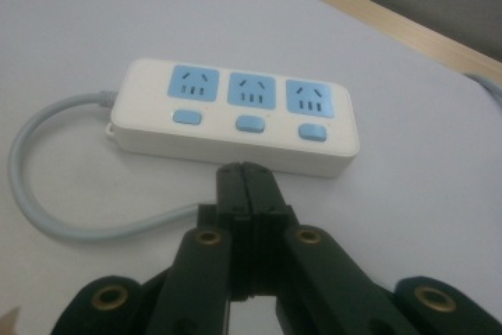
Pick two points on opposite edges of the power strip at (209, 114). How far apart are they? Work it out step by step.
Actual size ≈ 16.5 cm
Endpoints: (115, 102), (356, 133)
Size in the image = √((356 − 115)² + (133 − 102)²) = 243 px
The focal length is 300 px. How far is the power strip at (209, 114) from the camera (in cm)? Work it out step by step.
Distance = focal length × actual size / size in the image = 300 × 16.5 / 243 = 20.4 cm
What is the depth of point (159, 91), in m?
0.21
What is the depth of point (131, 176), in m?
0.21
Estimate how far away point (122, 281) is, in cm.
6.2
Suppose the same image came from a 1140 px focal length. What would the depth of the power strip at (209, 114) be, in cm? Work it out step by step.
Distance = focal length × actual size / size in the image = 1140 × 16.5 / 243 = 77.4 cm
